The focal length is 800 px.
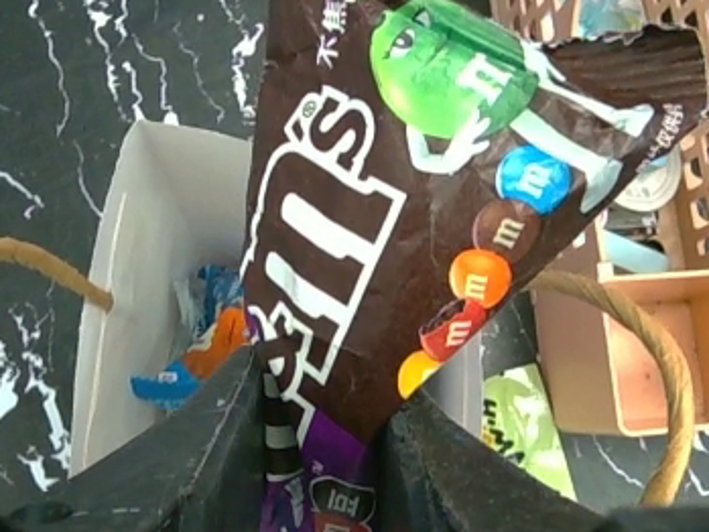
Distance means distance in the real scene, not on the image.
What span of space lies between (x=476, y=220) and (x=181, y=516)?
5.1cm

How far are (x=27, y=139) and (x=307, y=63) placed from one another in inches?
13.53

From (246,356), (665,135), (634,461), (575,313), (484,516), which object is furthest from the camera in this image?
(634,461)

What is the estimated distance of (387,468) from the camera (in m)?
0.104

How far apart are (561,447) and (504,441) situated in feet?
0.114

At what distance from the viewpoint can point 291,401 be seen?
0.123 metres

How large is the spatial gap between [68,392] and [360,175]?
32.0 centimetres

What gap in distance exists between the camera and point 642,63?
0.104 meters

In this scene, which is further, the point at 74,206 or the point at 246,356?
the point at 74,206

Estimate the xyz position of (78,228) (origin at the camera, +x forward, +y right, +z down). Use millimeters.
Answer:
(399, -140, -19)

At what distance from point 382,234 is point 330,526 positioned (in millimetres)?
52

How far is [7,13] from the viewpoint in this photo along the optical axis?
41.9cm

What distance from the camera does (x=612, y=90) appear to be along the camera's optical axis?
10.2 centimetres

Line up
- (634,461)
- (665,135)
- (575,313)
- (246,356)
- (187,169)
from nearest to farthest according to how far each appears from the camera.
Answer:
(665,135) → (246,356) → (187,169) → (575,313) → (634,461)

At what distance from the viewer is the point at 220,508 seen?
3.30 inches

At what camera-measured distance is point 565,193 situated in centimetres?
10.0

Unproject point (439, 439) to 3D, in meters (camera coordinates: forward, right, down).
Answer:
(0.100, 0.011, 0.022)

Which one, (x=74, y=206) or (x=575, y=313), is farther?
(x=74, y=206)

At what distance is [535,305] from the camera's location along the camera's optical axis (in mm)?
409

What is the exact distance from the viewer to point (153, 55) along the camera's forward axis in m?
0.421

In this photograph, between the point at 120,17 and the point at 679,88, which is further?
the point at 120,17

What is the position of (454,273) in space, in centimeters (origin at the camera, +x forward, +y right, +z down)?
(10.4, 1.3, 0.1)

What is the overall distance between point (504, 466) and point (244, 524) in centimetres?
3.9
